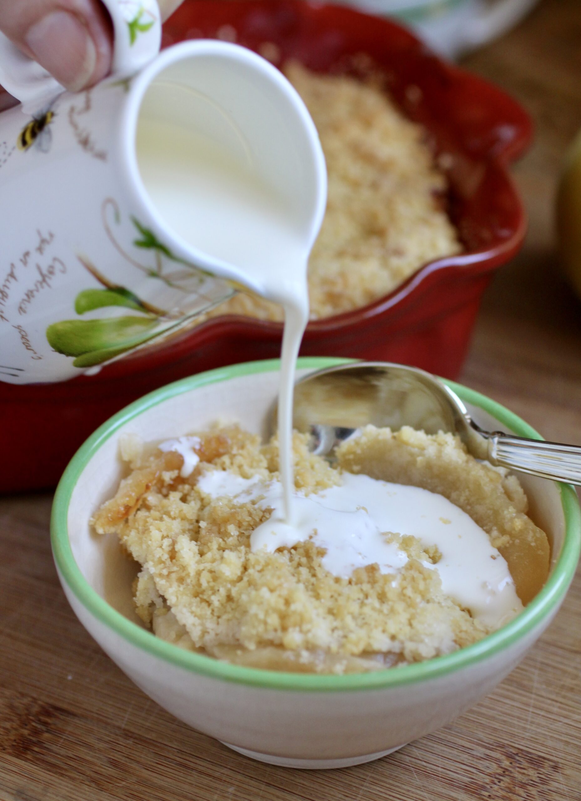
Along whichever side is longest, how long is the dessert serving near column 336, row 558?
122 millimetres

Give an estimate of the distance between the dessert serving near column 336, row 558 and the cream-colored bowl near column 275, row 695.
53 millimetres

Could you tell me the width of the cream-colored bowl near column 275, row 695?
113 millimetres

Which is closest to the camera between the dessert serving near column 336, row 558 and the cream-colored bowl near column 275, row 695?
the cream-colored bowl

